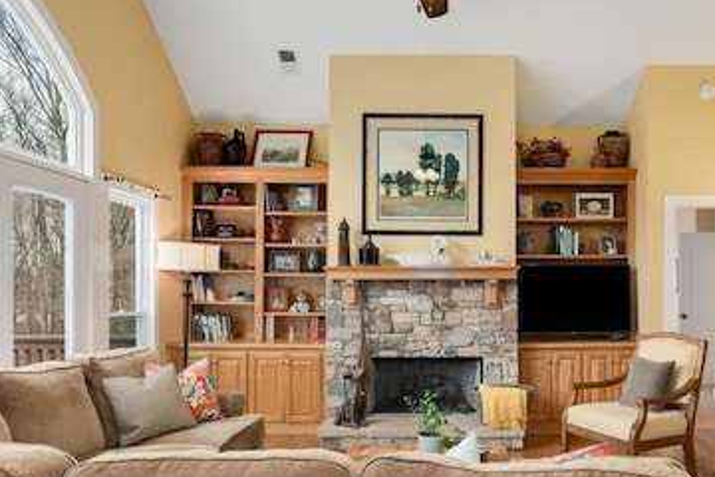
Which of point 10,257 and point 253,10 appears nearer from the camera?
point 10,257

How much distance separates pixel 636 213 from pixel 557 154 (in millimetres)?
1002

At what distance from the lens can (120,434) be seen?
3.49 metres

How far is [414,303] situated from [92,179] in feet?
9.16

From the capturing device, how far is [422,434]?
320cm

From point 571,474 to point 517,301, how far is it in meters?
4.34

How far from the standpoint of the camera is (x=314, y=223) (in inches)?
259

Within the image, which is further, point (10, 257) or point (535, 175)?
point (535, 175)

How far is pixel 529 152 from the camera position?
19.8 feet

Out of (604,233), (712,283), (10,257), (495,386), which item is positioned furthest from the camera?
(712,283)

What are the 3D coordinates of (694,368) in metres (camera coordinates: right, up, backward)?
(2.40, -0.92, -3.89)

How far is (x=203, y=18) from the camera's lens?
583 centimetres

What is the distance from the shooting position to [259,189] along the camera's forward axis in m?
6.36

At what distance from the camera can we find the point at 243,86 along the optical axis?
21.1ft

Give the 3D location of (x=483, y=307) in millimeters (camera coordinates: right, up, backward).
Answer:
(1202, -650, -5459)

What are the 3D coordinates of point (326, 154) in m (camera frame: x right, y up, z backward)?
(-0.28, 0.89, -6.66)

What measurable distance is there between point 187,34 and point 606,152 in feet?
13.7

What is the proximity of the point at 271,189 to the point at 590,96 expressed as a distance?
3440mm

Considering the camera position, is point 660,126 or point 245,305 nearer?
point 660,126

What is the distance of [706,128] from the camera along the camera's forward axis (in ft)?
17.6

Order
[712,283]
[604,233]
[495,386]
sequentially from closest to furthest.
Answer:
[495,386]
[604,233]
[712,283]

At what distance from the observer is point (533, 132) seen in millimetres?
6338

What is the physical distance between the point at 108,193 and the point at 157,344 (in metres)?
1.59
